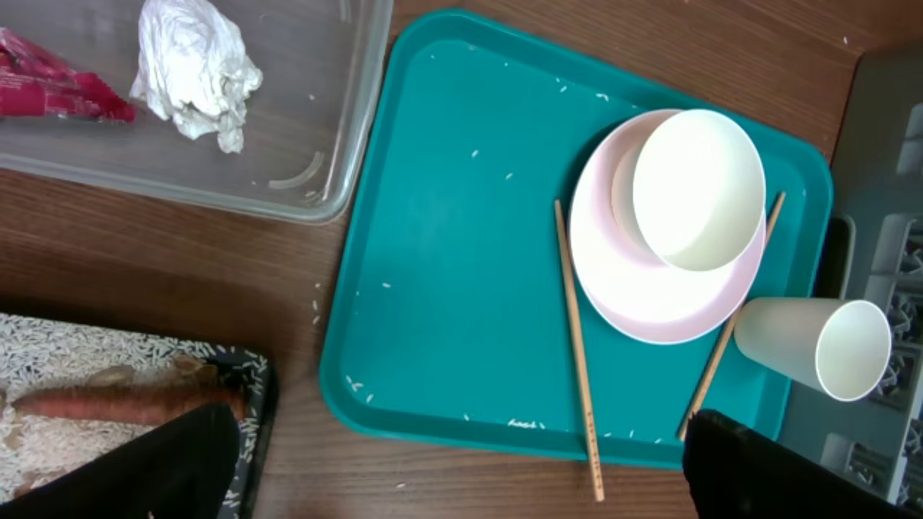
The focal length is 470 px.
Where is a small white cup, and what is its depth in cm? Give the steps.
Pixel: (815, 346)
Edges: (810, 386), (814, 299)
Span in pixels = √((814 − 810)² + (386 − 299)²) = 87 px
Real span ≈ 6.8 cm
Distance from the camera = focal length × real span ÷ span in pixels = 470 × 6.8 ÷ 87 = 36.7 cm
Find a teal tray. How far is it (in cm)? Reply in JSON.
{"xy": [462, 216], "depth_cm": 34.6}
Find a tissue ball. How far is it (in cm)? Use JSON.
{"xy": [193, 65], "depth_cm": 25.3}
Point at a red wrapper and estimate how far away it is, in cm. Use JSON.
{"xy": [51, 87], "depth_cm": 24.7}
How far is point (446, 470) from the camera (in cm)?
36.0
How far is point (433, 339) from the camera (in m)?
0.347
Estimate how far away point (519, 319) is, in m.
0.364
